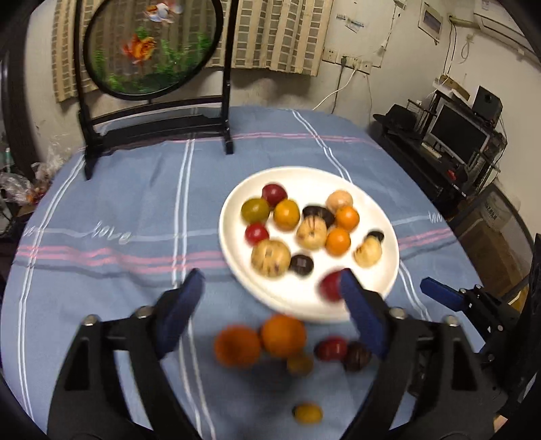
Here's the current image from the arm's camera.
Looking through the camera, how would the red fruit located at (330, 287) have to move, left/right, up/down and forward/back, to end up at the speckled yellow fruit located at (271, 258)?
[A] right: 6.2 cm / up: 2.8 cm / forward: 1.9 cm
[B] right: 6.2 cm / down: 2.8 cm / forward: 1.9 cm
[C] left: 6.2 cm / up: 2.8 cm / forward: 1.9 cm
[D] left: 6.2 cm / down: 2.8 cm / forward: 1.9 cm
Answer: C
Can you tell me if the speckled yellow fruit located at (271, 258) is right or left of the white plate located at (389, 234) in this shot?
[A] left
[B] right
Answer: A
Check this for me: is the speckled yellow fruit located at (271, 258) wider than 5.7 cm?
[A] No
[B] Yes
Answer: A
